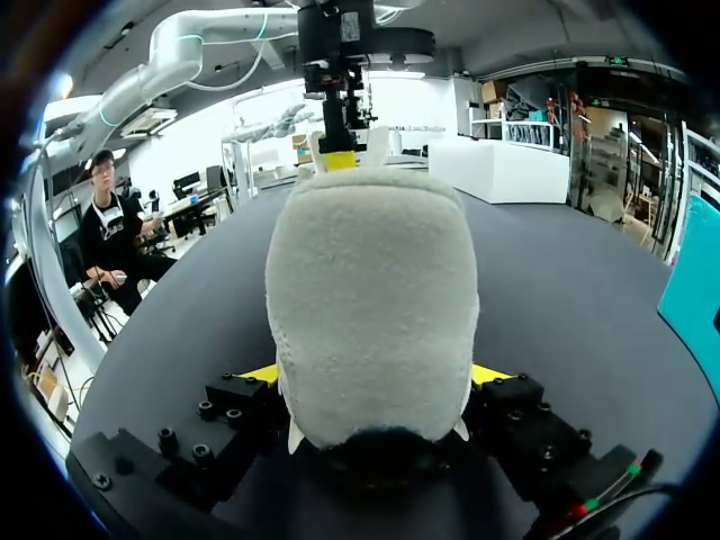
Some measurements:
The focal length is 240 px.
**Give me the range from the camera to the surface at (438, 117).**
I'd estimate 387.9 centimeters.

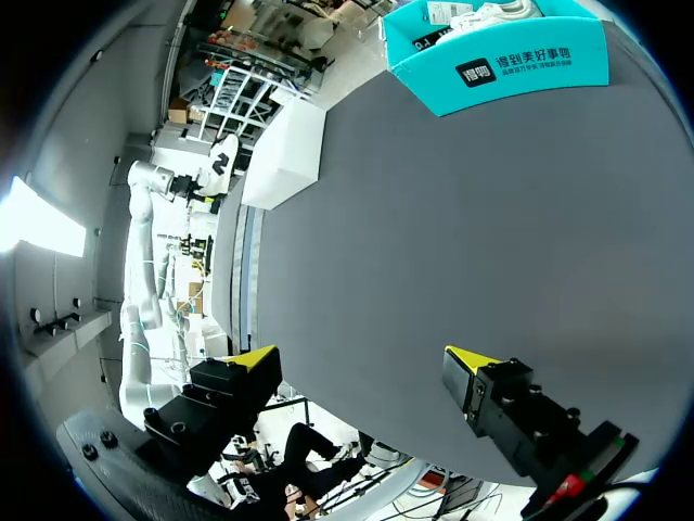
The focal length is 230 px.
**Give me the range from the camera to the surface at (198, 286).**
I'd estimate 356.6 centimeters.

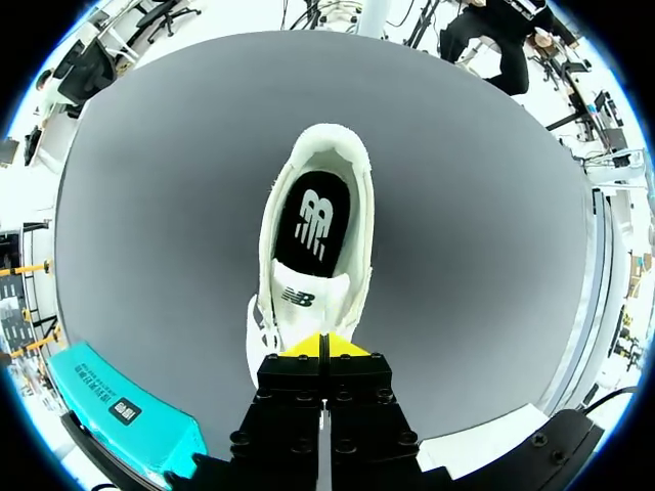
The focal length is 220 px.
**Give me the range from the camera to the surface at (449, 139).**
I'd estimate 23.1 centimeters.

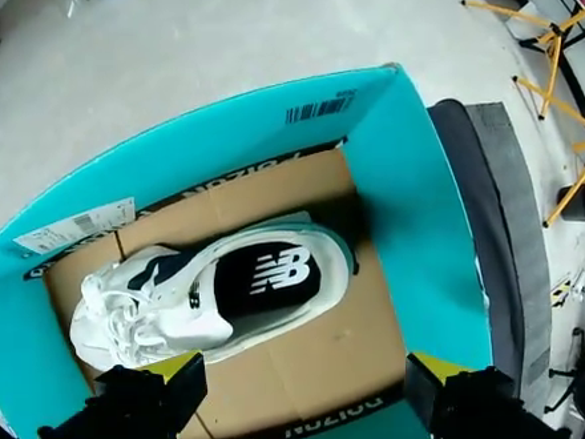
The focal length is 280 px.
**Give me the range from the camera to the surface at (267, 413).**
I'd estimate 25.4 centimeters.

